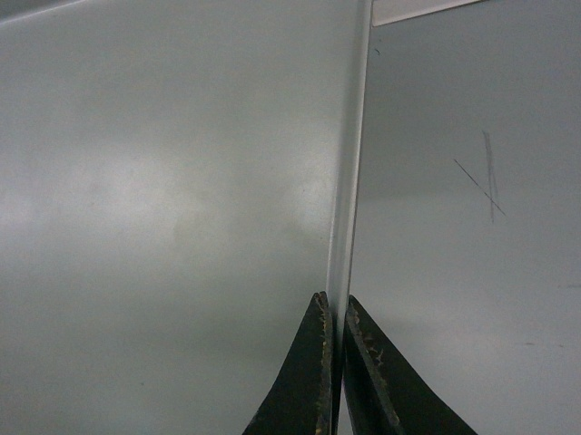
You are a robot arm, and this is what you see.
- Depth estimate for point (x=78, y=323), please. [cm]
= 13.2
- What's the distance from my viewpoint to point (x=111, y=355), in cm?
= 12.7
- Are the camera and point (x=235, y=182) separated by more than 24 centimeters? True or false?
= false
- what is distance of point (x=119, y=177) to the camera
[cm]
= 14.0
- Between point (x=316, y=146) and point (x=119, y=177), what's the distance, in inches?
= 3.1
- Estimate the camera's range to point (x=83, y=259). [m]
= 0.137
